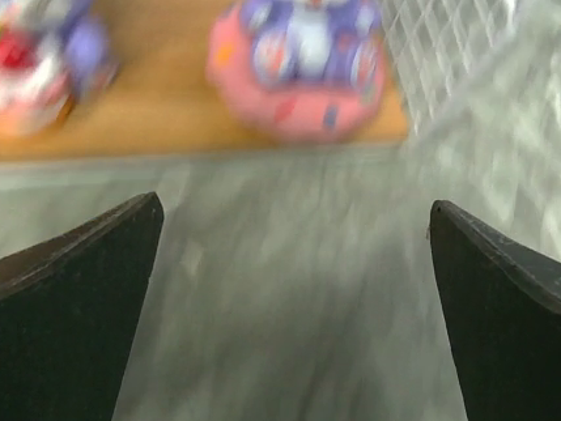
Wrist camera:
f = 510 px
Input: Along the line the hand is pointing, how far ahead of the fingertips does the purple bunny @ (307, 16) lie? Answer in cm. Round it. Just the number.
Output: 5
